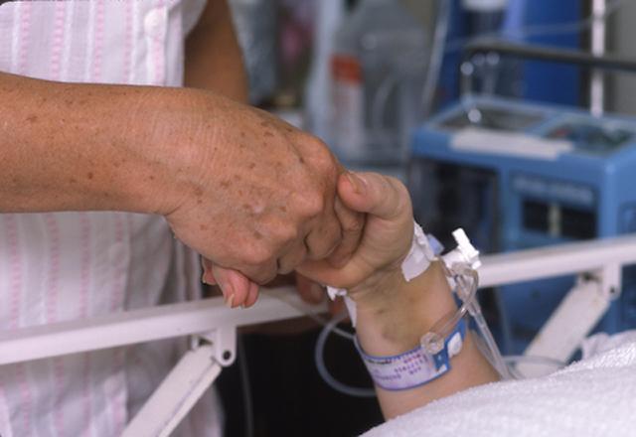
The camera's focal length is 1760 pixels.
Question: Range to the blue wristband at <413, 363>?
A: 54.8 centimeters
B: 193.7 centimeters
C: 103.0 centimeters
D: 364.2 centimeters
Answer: C

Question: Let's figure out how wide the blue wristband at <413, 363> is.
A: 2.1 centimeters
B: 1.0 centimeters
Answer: A

